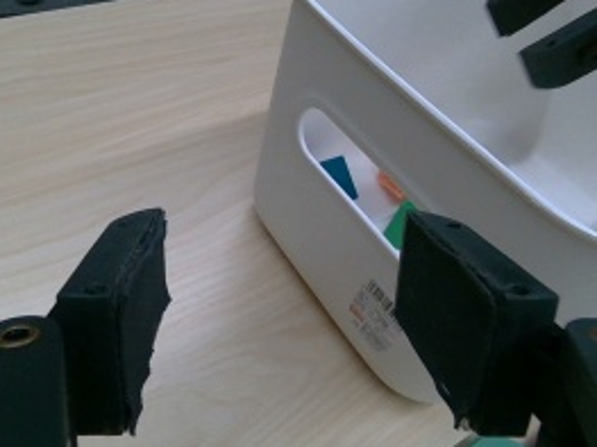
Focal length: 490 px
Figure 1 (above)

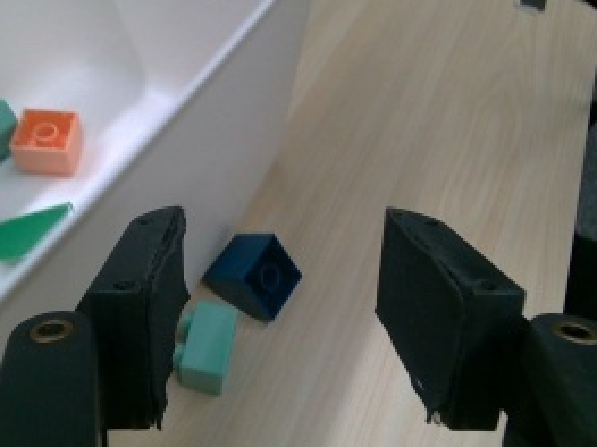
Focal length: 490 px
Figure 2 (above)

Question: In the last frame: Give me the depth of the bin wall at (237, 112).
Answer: 17.4 cm

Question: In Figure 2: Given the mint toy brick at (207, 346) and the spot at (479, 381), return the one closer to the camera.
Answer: The spot at (479, 381)

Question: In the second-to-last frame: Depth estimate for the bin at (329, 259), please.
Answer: 24.3 cm

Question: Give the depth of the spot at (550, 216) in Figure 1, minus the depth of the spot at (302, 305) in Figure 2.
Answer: -11.7 cm

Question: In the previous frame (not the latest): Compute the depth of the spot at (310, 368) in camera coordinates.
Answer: 25.6 cm

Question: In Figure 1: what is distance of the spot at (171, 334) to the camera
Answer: 24.9 cm

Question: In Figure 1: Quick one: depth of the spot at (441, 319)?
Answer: 8.9 cm

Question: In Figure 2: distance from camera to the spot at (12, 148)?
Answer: 25.5 cm

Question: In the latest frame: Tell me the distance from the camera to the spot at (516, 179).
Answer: 33.7 cm

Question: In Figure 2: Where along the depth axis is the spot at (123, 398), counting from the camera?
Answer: 7.4 cm

